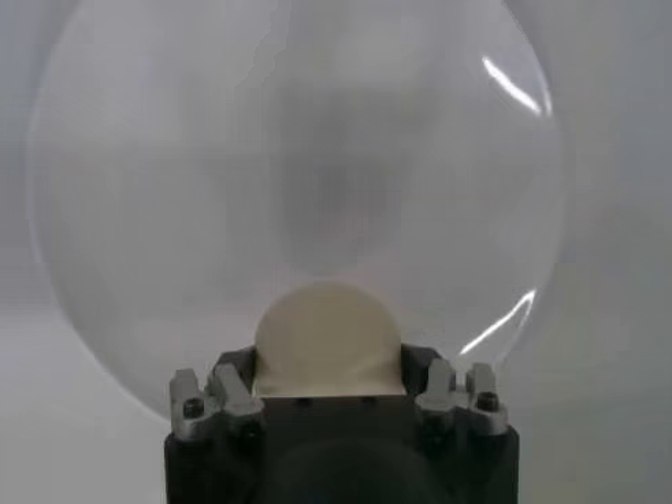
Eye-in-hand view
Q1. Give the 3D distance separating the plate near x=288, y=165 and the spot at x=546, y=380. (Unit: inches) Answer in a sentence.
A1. As the crow flies, the plate near x=288, y=165 to the spot at x=546, y=380 is 9.6 in.

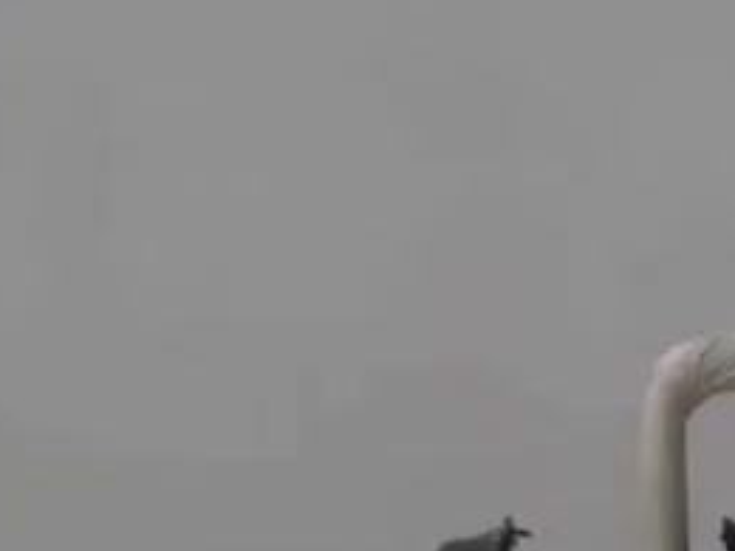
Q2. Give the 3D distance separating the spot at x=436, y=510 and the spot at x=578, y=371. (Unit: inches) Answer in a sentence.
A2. As the crow flies, the spot at x=436, y=510 to the spot at x=578, y=371 is 4.4 in.

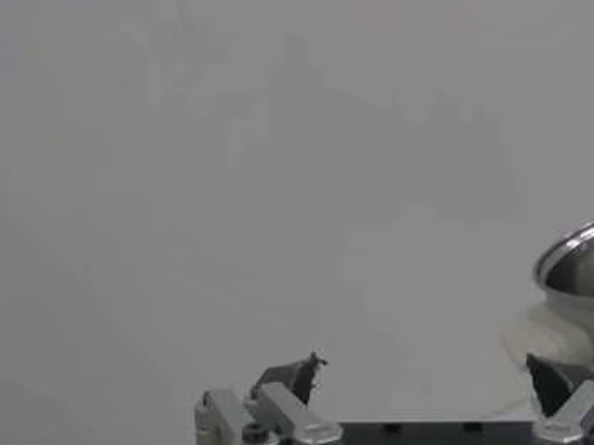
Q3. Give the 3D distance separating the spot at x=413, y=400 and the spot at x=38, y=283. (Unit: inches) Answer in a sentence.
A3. As the crow flies, the spot at x=413, y=400 to the spot at x=38, y=283 is 18.1 in.

